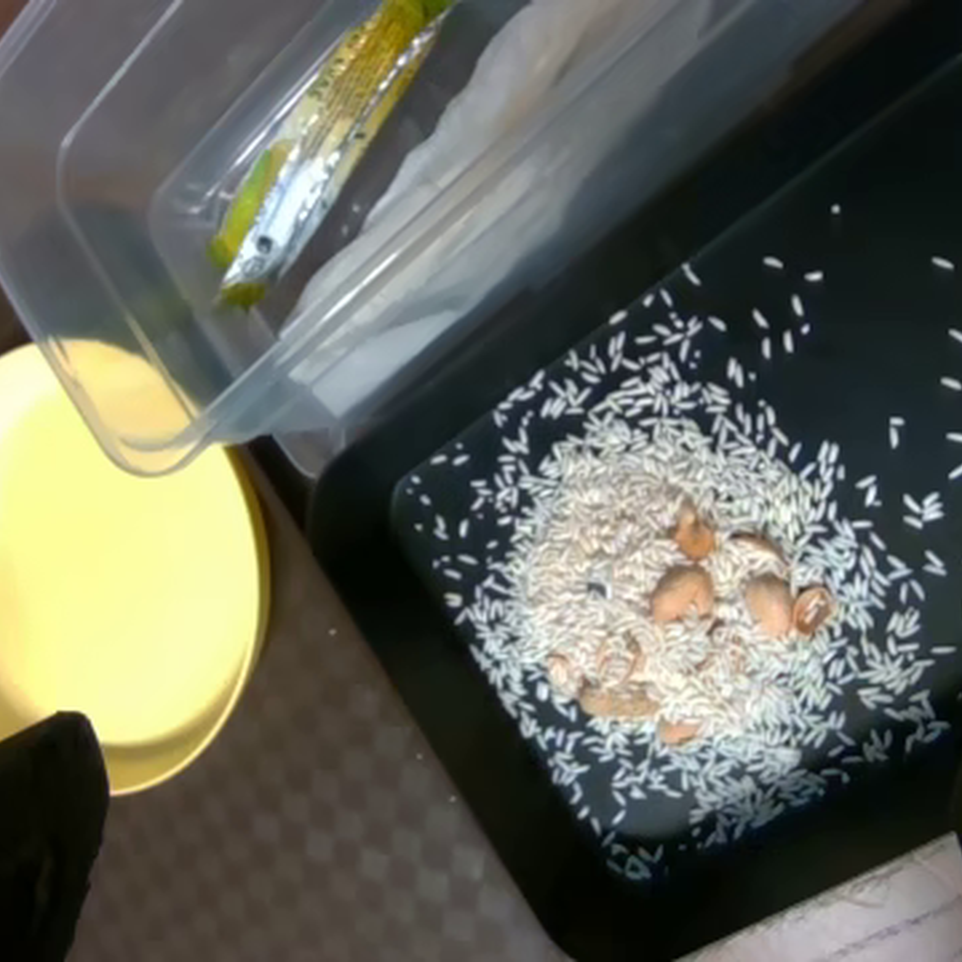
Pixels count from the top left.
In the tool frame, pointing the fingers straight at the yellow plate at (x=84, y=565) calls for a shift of 18.8 cm to the left and 11.6 cm down.
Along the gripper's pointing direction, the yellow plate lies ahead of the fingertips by 24.7 cm.
